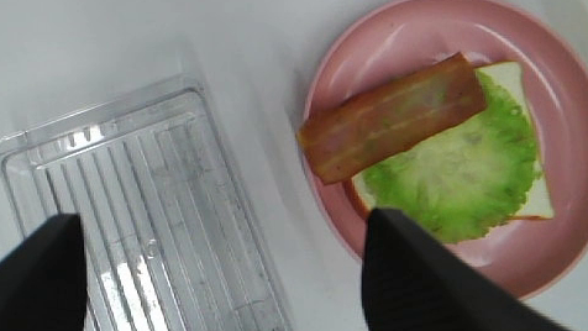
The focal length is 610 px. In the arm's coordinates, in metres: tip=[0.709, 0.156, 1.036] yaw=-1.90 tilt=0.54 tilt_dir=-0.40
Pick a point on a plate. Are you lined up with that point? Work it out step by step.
Plate: at (571, 135)
Spot straight below the gripper: (193, 218)
Error right in the image ≈ 0.260 m
Error up in the image ≈ 0.060 m
Image right, in the arm's axes = (cos(yaw), sin(yaw)) = (cos(-1.90), sin(-1.90)) = (-0.323, -0.946)
Image up, in the arm's axes = (-sin(yaw), cos(yaw)) = (0.946, -0.323)
Move = error right · image right + error up · image up = 0.260 · (-0.323, -0.946) + 0.060 · (0.946, -0.323) = (-0.027, -0.265) m
Goal = tip + move = (0.709, 0.156) + (-0.027, -0.265) = (0.682, -0.109) m
Distance to move = √((-0.027)² + (-0.265)²) = 0.266 m
Lined up (within 0.02 m)? 0.266 ≥ 0.02, so no
